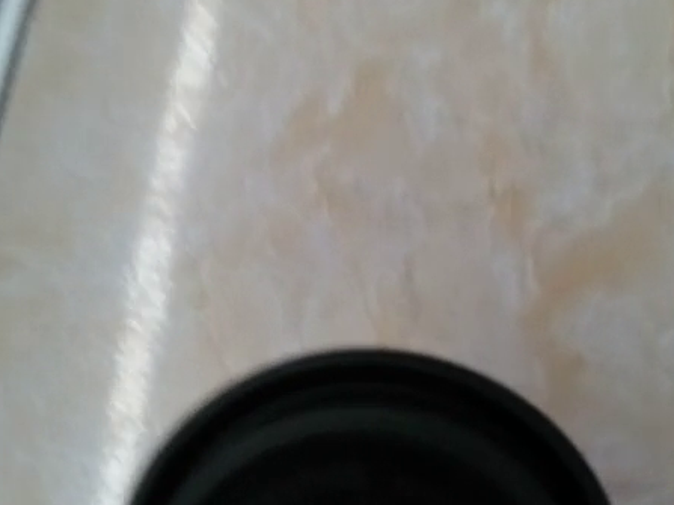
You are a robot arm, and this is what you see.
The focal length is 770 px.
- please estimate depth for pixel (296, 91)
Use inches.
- 10.0 inches.
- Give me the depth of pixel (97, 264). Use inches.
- 9.8 inches.
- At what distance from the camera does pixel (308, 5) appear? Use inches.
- 10.3 inches.
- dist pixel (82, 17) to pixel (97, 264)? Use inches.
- 3.6 inches.
